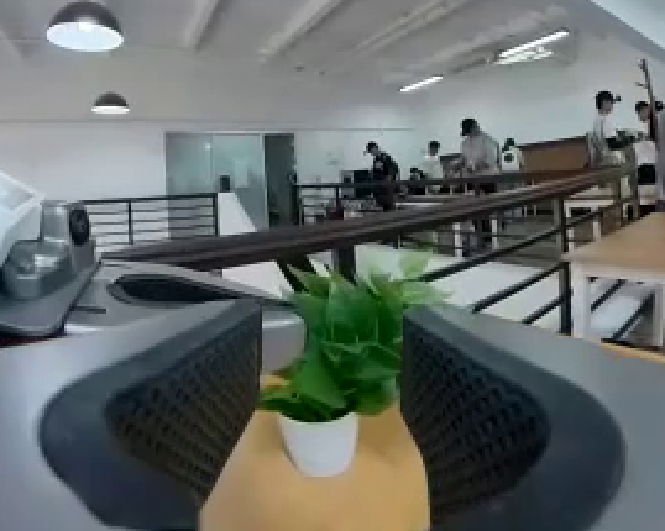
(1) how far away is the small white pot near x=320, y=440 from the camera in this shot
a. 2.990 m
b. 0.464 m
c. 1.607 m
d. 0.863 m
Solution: b
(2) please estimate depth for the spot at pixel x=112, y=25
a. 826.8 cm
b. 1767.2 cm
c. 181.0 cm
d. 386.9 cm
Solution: c
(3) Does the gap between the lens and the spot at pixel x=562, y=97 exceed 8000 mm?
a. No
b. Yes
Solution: a
